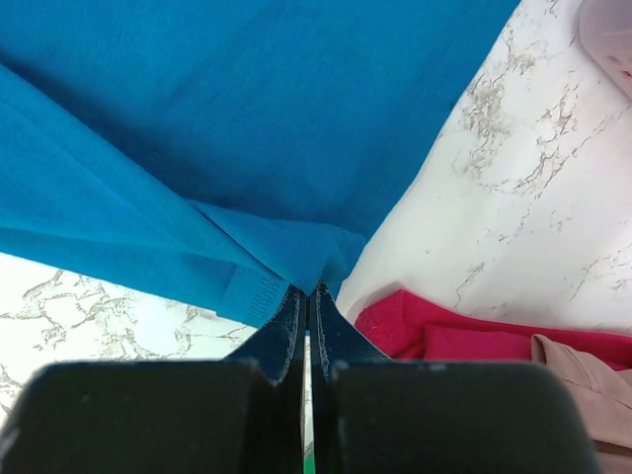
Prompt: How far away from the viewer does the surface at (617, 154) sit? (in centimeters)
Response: 20 centimeters

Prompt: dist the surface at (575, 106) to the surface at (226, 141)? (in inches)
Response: 7 inches

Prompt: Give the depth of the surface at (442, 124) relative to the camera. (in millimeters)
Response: 179 millimeters

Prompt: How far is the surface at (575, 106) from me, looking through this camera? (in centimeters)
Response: 19 centimeters

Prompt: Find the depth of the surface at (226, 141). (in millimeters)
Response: 165 millimeters

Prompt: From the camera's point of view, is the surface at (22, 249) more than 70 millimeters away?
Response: yep

